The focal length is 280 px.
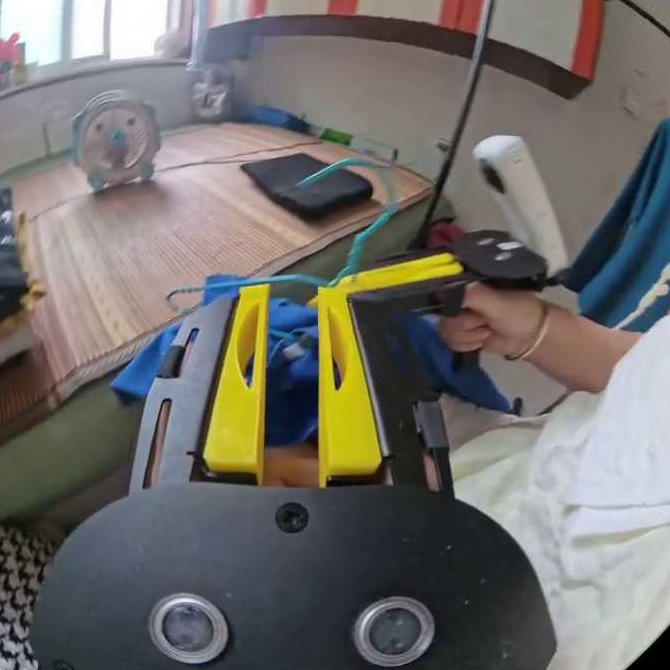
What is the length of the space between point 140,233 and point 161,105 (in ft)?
6.419

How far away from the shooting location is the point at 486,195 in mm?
1585

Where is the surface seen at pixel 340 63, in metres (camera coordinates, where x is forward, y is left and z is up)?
(1.466, -0.115, 1.964)

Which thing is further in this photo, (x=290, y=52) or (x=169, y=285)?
(x=290, y=52)

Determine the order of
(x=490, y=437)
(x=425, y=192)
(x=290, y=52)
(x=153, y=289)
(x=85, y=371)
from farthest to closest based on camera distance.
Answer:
(x=290, y=52), (x=425, y=192), (x=153, y=289), (x=85, y=371), (x=490, y=437)

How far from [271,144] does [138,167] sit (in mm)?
892

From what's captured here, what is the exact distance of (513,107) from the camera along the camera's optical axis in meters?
1.166

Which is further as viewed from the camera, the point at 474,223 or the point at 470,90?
the point at 474,223

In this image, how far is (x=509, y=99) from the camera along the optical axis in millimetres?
1149

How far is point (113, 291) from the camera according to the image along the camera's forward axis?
51.5cm

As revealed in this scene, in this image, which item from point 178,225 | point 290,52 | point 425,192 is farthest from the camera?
point 290,52

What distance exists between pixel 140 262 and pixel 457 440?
0.784 meters

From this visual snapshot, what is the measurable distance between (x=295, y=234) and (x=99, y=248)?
58.7 centimetres

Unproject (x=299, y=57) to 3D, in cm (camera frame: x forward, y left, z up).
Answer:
(153.9, 20.4, 218.6)

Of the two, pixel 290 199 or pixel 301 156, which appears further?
pixel 301 156

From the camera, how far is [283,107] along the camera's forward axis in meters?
1.888

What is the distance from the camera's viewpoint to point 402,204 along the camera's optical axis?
3.746ft

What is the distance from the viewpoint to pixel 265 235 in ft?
2.547

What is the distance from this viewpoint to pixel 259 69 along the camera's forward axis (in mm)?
1717

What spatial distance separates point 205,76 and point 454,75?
76.98 inches

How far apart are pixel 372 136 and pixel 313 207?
1423 millimetres

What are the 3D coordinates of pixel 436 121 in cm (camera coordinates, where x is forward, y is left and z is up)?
(146.8, -71.9, 136.3)

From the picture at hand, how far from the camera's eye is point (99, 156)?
69.5cm
